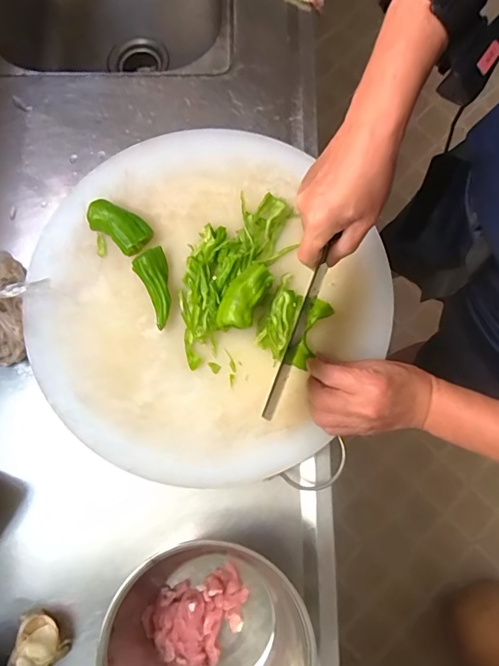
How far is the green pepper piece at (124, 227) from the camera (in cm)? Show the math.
Edge pixels: (89, 203), (145, 245)
Actual span ≈ 8.0 cm
Span in the image = √((145 - 89)² + (245 - 203)²) = 70 px
Focal length ≈ 450 px
Depth = focal length · actual span / span in the image = 450 · 8.0 / 70 = 51.4 cm
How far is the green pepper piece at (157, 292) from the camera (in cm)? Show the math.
Edge pixels: (135, 257), (165, 326)
Actual span ≈ 8.3 cm
Span in the image = √((165 - 135)² + (326 - 257)²) = 75 px
Depth = focal length · actual span / span in the image = 450 · 8.3 / 75 = 49.8 cm
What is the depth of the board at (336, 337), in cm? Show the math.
Edge pixels: (23, 306), (394, 306)
Actual span ≈ 40.9 cm
Span in the image = 394 - 23 = 371 px
Depth = focal length · actual span / span in the image = 450 · 40.9 / 371 = 49.6 cm
